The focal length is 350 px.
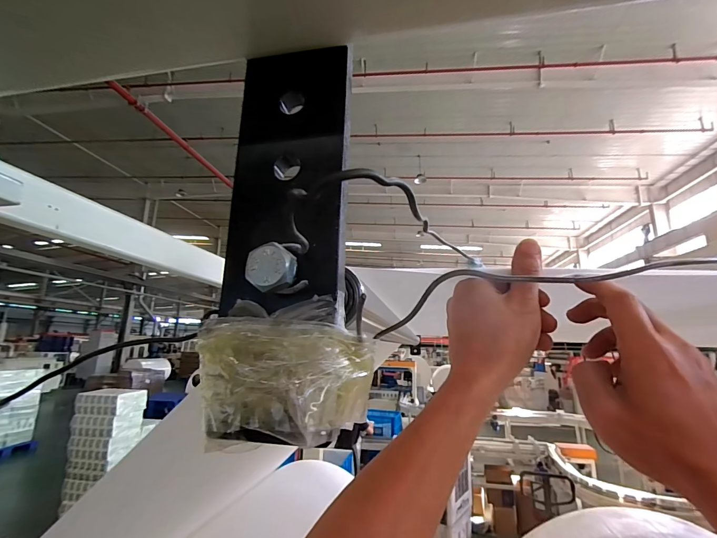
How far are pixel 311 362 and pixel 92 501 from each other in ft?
4.155

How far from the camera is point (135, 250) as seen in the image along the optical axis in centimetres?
107.7

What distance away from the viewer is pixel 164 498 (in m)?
1.231

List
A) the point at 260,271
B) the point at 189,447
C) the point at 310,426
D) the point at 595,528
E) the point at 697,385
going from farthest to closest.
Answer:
the point at 595,528
the point at 189,447
the point at 697,385
the point at 260,271
the point at 310,426

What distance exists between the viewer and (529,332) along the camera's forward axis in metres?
0.257

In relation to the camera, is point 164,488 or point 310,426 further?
point 164,488

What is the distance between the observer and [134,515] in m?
1.142

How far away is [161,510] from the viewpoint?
1226mm

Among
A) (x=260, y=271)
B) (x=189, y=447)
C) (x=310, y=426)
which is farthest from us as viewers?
(x=189, y=447)

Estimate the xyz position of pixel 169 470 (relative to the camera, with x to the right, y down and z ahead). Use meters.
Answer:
(-0.665, 0.709, 1.244)

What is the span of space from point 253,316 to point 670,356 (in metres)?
0.250

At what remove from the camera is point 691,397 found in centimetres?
20.7

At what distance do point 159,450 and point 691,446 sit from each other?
1.442 meters

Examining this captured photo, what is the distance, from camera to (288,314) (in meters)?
0.194

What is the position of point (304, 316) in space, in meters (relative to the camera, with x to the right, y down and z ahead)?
(-0.029, 0.025, 0.190)

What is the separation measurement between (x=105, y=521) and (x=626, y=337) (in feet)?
4.582

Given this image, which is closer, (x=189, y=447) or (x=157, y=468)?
(x=157, y=468)

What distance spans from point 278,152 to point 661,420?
279 millimetres

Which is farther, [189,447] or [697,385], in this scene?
[189,447]

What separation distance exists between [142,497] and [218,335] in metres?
1.361

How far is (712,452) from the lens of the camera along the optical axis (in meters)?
0.197

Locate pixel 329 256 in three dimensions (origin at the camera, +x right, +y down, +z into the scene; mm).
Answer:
(-16, -7, 197)

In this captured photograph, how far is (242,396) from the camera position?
0.179 meters
